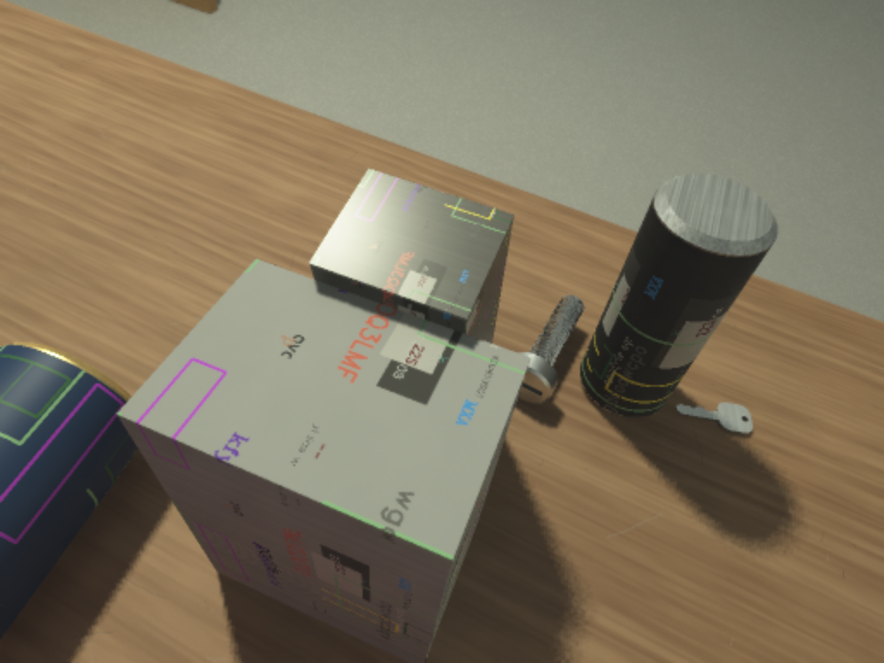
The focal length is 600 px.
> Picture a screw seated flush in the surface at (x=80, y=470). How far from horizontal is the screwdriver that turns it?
About 19 degrees
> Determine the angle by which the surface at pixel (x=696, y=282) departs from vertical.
About 0 degrees
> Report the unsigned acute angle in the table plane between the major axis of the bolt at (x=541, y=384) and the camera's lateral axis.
About 61 degrees
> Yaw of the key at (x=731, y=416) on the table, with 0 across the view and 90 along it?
About 9 degrees
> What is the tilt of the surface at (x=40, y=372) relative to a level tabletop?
About 11 degrees
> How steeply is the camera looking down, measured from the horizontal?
About 50 degrees
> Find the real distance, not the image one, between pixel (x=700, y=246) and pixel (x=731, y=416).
About 15 cm
